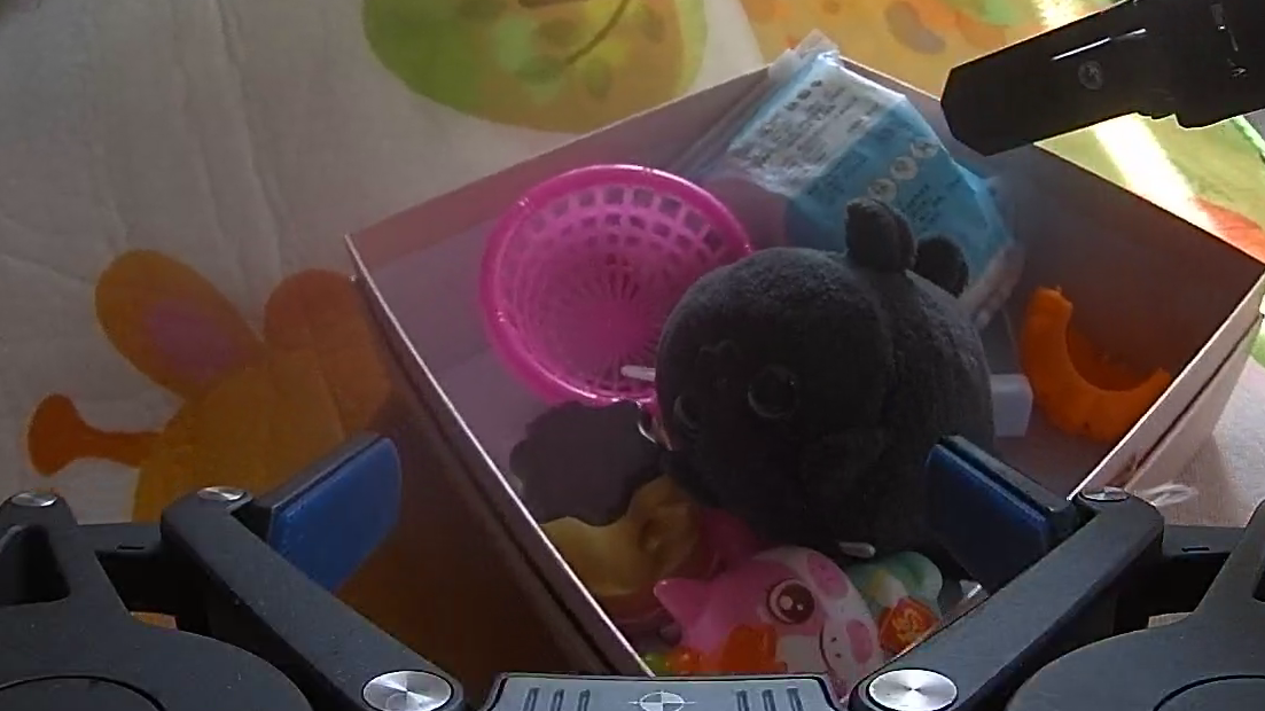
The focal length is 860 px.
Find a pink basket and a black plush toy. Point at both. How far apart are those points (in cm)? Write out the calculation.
Pink basket: at (600, 281), depth: about 24.8 cm
Black plush toy: at (817, 383), depth: about 16.5 cm
Offset in the image plane: about 5.0 cm
Depth offset = 24.8 - 16.5 = 8.3 cm
Distance = sqrt(offset in the image plane^2 + depth offset^2) = sqrt(5.0^2 + 8.3^2) = 9.7 cm
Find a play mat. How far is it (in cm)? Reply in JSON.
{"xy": [196, 119], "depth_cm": 29.8}
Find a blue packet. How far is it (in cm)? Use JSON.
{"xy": [873, 156], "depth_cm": 25.6}
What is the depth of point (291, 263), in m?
0.302
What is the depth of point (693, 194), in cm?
25.1
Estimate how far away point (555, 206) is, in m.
0.253
